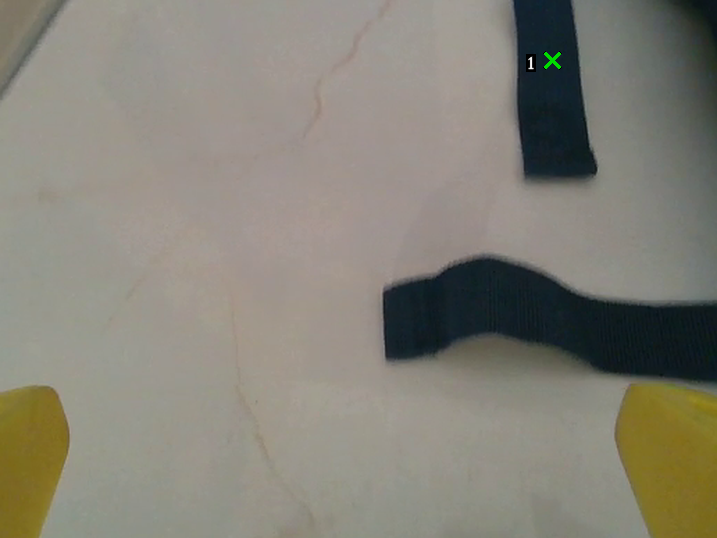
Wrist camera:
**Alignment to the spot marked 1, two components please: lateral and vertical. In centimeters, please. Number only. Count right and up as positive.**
[8.7, 3.1]

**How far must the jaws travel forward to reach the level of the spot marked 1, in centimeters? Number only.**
15.7

